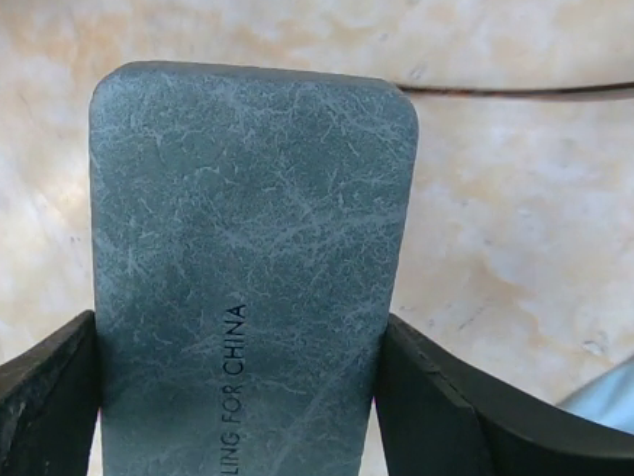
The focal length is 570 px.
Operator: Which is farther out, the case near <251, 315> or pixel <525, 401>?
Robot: case near <251, 315>
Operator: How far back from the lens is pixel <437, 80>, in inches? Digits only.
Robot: 11.3
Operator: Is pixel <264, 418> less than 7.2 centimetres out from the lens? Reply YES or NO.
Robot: NO
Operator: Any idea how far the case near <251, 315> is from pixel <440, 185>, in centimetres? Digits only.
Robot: 18.8
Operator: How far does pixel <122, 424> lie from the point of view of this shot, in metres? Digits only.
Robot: 0.122
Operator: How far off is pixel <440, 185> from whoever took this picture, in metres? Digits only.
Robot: 0.285
